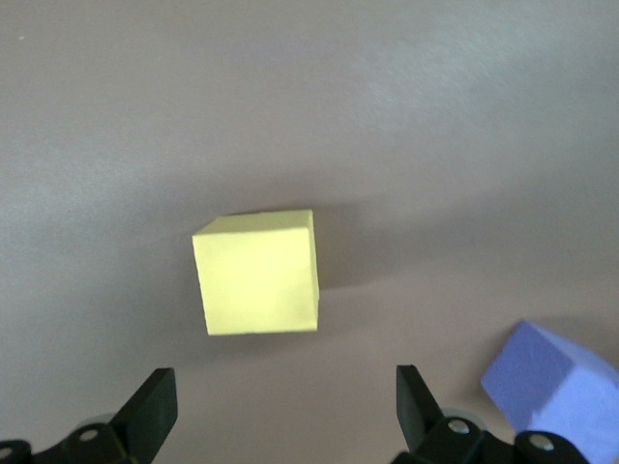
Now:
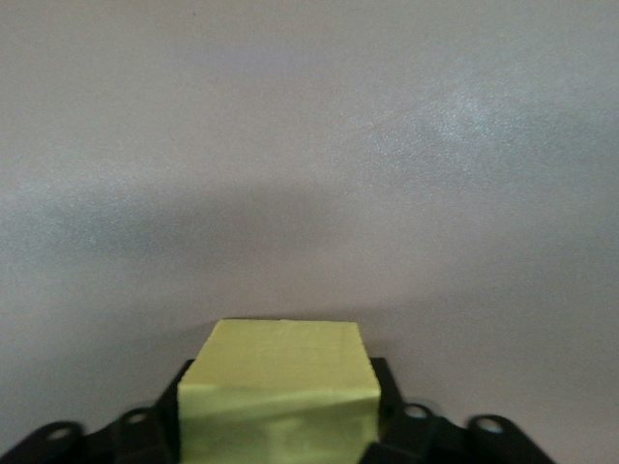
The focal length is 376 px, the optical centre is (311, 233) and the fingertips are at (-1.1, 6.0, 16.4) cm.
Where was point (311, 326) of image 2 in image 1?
[279, 213]
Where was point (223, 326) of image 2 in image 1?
[221, 218]
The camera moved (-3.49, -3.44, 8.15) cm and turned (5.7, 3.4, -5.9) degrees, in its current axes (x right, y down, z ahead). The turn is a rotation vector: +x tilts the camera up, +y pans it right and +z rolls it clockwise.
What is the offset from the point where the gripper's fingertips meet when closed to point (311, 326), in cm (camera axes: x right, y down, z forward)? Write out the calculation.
Match in image 1: (279, 213)
Lens distortion: small
Without the rotation = (279, 213) rotated by (-5.7, -3.4, 5.9) degrees = (257, 246)
Parallax in y = 246 − 326 = -80 px
Pixels from centre = 246 − 233 = 13 px
Depth = (focal length × move down − pixels from centre × move ahead) ÷ parallax = (376 × (-3.44) − 13 × 8.15) ÷ (-80) = (-1293.44 − 105.95) ÷ (-80) = -1399.39 ÷ (-80) = 17.5 cm
Right of the camera = (x − centre x) × depth ÷ focal length = (311 − 311) × 17.5 ÷ 376 = 0.0 cm
Down from the camera = (y − centre y) × depth ÷ focal length = (326 − 233) × 17.5 ÷ 376 = 4.3 cm
From the fingertips = (right, down, depth) − fingertips = (0.0, 4.3, 17.5) − (-1.1, 6.0, 16.4) = (1.1, -1.7, 1.1) cm
Between the fingers? maybe
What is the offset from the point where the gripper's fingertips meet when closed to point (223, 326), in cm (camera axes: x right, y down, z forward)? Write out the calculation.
Match in image 1: (221, 218)
Lens distortion: small
Without the rotation = (221, 218) rotated by (-5.7, -3.4, 5.9) degrees = (197, 245)
Parallax in y = 245 − 326 = -81 px
Pixels from centre = 245 − 233 = 12 px
Depth = (focal length × move down − pixels from centre × move ahead) ÷ parallax = (376 × (-3.44) − 12 × 8.15) ÷ (-81) = (-1293.44 − 97.8) ÷ (-81) = -1391.24 ÷ (-81) = 17.2 cm
Right of the camera = (x − centre x) × depth ÷ focal length = (223 − 311) × 17.2 ÷ 376 = -4.0 cm
Down from the camera = (y − centre y) × depth ÷ focal length = (326 − 233) × 17.2 ÷ 376 = 4.3 cm
From the fingertips = (right, down, depth) − fingertips = (-4.0, 4.3, 17.2) − (-1.1, 6.0, 16.4) = (-2.9, -1.7, 0.8) cm
Between the fingers? maybe
